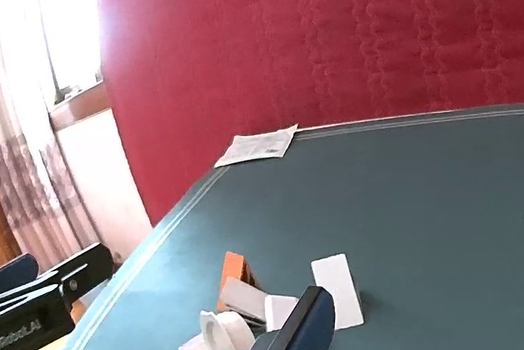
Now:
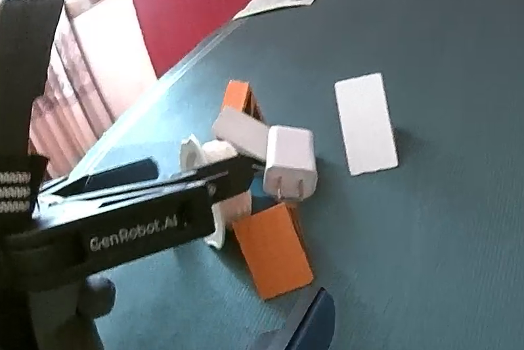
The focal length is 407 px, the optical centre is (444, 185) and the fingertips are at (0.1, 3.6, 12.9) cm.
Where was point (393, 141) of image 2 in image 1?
[358, 304]
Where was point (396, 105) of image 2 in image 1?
[359, 271]
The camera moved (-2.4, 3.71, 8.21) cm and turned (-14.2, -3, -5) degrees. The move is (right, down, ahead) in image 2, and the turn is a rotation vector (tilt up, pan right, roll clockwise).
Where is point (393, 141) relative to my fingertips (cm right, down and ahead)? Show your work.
In image 1: (358, 304)
Lens distortion: too large to triangulate
Estimated depth ≈ 24.0 cm
Right of the camera = (x - centre x) * depth / focal length = (393 - 444) * 24.0 / 407 = -3.0 cm
Down from the camera = (y - centre y) * depth / focal length = (141 - 185) * 24.0 / 407 = -2.6 cm
Offset = (right, down, depth) - fingertips = (-3.0, -2.6, 24.0) - (0.1, 3.6, 12.9) = (-3.1, -6.2, 11.1) cm
If I closed now, would that point be between the fingertips? no
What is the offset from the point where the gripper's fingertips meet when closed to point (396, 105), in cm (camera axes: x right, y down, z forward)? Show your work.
In image 1: (359, 271)
Lens distortion: too large to triangulate
Estimated depth ≈ 29.0 cm
Right of the camera = (x - centre x) * depth / focal length = (396 - 444) * 29.0 / 407 = -3.4 cm
Down from the camera = (y - centre y) * depth / focal length = (105 - 185) * 29.0 / 407 = -5.7 cm
Offset = (right, down, depth) - fingertips = (-3.4, -5.7, 29.0) - (0.1, 3.6, 12.9) = (-3.5, -9.3, 16.1) cm
If I closed now, would that point be between the fingertips? no
